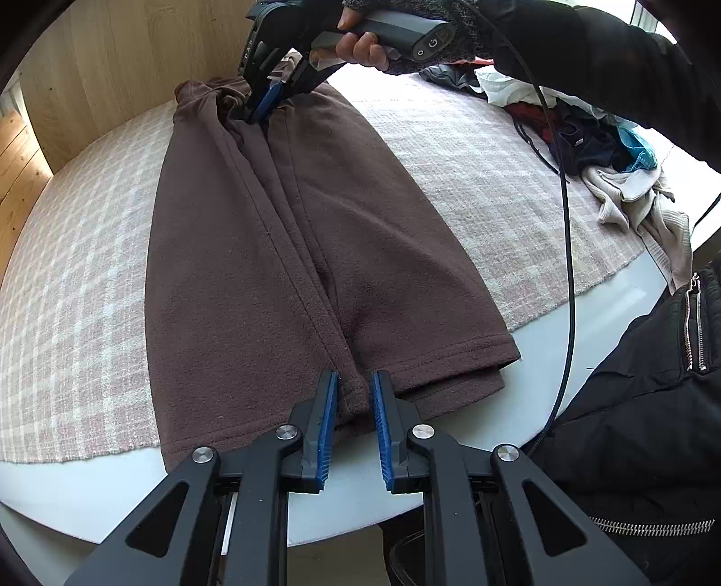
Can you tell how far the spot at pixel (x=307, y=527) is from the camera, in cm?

13 centimetres

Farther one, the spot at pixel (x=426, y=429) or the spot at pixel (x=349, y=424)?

the spot at pixel (x=349, y=424)

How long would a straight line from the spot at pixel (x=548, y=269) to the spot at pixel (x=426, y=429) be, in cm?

21 centimetres

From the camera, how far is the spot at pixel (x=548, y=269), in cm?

21 centimetres

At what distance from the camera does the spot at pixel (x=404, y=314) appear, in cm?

16 centimetres

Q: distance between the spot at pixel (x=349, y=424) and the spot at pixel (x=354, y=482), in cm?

4 centimetres

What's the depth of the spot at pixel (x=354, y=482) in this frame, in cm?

14 centimetres

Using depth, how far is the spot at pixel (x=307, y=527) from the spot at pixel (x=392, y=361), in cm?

11 centimetres

